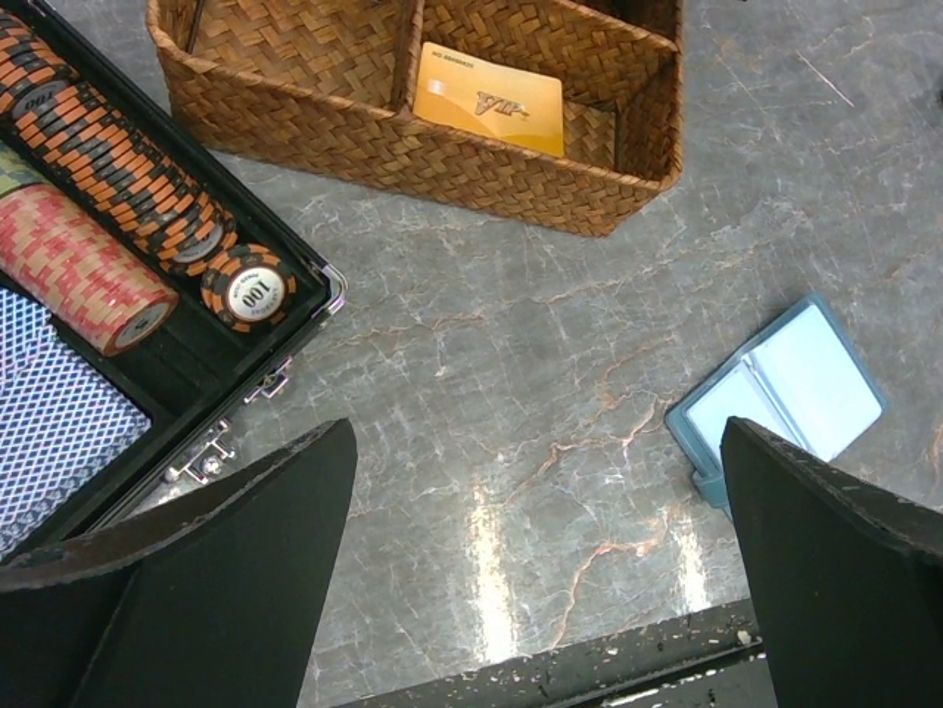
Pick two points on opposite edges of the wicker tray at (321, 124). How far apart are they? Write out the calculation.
Actual span ≈ 26.2 cm
Opposite edges: (177, 117), (681, 117)
Apparent span = 681 − 177 = 504 px
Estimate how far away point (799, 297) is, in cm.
47.6
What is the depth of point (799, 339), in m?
0.442
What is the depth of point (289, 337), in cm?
29.6
